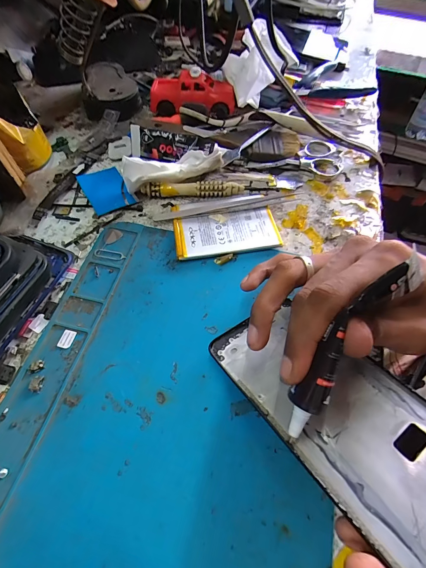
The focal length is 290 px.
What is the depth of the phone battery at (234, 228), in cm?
24.7
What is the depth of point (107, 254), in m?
0.232
